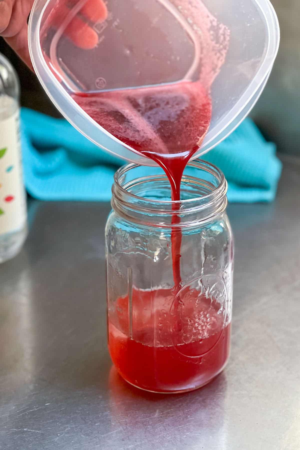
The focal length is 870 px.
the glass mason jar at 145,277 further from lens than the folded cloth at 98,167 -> Nope
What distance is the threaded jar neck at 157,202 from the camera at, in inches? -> 19.5 inches
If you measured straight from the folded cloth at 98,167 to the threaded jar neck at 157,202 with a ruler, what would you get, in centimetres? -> 29.4 centimetres
